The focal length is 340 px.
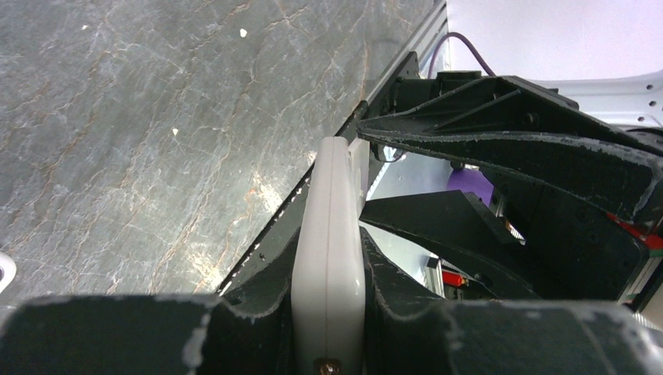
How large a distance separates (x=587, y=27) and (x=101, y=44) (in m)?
0.734

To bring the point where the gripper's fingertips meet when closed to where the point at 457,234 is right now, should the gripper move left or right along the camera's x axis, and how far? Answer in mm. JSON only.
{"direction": "right", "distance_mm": 66}

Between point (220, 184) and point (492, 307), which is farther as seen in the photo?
point (220, 184)

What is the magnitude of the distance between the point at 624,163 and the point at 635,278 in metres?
0.047

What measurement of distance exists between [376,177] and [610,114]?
29.3 cm

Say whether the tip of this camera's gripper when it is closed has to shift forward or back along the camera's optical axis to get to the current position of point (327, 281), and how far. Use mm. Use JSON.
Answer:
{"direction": "back", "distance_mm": 77}

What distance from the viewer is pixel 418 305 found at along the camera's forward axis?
0.065 meters

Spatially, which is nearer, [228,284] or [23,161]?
[228,284]

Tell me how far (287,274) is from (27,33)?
0.579 ft

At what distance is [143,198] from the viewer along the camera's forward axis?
216mm

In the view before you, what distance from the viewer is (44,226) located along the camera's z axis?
0.174m

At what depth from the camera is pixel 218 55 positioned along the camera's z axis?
0.248m

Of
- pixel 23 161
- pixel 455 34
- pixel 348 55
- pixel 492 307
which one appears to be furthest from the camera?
pixel 455 34

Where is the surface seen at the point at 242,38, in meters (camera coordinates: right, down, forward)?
(-0.074, -0.118, 0.265)

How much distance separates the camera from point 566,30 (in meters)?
0.609

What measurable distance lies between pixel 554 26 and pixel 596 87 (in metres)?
0.308

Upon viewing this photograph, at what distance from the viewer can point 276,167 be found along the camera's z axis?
0.321 m

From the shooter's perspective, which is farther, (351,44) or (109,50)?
(351,44)

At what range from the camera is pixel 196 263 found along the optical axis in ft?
0.851

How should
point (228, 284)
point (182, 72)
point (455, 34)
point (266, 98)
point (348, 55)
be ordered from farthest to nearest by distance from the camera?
point (455, 34) → point (348, 55) → point (266, 98) → point (182, 72) → point (228, 284)

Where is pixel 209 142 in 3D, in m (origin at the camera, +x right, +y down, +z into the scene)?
(-0.096, -0.034, 0.253)

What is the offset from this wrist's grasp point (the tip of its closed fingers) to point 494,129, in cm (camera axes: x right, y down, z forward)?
(7.7, -4.7, 1.0)

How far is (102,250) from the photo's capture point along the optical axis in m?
0.200

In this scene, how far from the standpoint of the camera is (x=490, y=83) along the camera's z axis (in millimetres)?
173

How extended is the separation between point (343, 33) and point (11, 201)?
331 mm

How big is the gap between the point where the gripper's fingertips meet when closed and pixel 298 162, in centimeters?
20.7

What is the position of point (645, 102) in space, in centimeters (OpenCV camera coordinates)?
(34.0, -9.4, 36.8)
